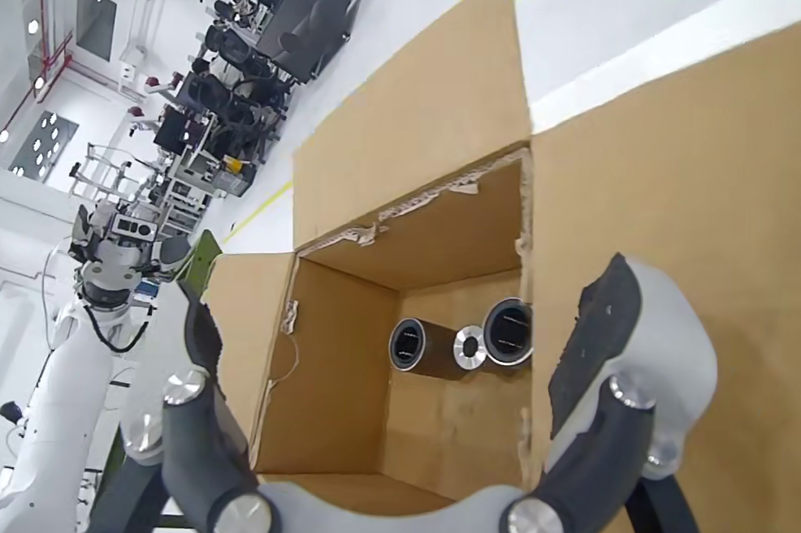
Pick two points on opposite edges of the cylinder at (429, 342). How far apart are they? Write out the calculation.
Actual span ~ 4.8 cm
Edges: (424, 375), (433, 323)
Span in the image = sqrt((433 - 424)**2 + (375 - 323)**2) = 53 px
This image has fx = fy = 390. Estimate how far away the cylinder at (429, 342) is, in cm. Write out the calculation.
Distance from the camera = focal length * actual span / span in the image = 390 * 4.8 / 53 = 35.3 cm
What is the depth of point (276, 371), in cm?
39.0
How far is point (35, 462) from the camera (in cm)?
43.0
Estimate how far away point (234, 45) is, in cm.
394.9
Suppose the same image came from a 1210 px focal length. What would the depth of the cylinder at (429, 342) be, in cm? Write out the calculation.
Distance from the camera = focal length * actual span / span in the image = 1210 * 4.8 / 53 = 109.6 cm
